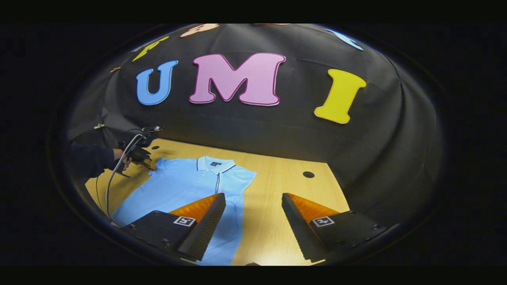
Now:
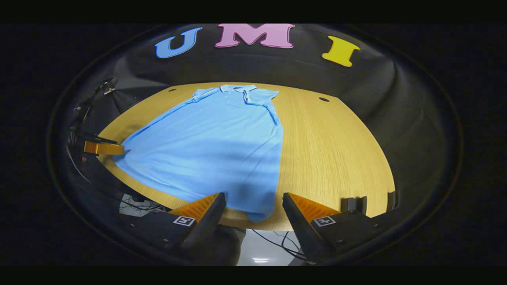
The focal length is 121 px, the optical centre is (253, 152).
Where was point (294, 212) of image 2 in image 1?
on the gripper
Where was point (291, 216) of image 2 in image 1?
on the gripper
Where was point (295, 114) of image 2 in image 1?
[265, 214]
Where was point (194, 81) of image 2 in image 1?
[178, 138]
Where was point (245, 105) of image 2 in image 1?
hidden
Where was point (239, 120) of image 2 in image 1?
hidden
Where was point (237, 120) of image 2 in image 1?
hidden
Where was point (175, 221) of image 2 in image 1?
on the gripper
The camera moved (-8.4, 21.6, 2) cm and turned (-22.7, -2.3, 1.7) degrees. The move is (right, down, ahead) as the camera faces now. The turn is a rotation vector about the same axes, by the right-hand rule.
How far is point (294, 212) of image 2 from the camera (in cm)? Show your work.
Same point in image 1: it moves with the camera, so can't triangulate
Depth ≈ 10.0 cm
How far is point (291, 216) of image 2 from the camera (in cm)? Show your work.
Same point in image 1: it moves with the camera, so can't triangulate
Depth ≈ 10.6 cm
